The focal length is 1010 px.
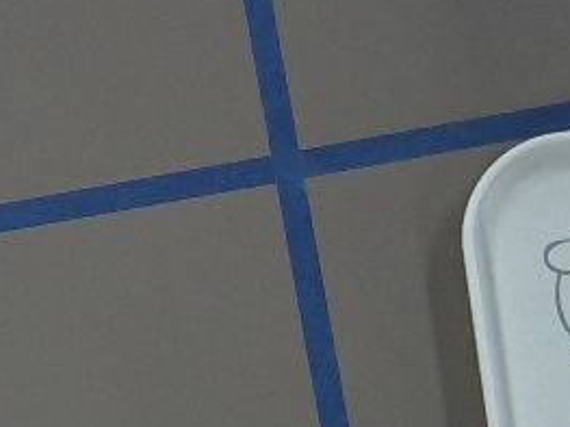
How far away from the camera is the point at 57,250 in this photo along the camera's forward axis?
1.138ft

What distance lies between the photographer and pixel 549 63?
361mm

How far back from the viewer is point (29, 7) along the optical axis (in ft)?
1.148

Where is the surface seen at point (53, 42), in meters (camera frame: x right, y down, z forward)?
(-0.081, -0.060, 0.350)

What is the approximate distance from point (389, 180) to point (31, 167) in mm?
125

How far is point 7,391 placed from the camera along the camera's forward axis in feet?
1.126

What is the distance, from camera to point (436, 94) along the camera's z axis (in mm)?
358

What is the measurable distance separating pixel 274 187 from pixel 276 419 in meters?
0.081

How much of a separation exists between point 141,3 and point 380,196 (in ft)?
0.351

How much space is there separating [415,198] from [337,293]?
0.043 metres

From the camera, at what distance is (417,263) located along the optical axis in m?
0.355

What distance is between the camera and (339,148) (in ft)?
1.165

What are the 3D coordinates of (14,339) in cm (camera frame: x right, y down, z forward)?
(-9.5, 4.4, 34.4)

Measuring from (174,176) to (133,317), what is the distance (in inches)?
2.02

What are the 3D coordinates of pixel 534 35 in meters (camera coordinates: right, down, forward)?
(0.086, -0.061, 0.362)

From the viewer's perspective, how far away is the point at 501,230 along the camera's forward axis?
0.355 m

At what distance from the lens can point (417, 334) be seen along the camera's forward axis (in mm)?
353

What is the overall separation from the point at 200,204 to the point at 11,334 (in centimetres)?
8.0
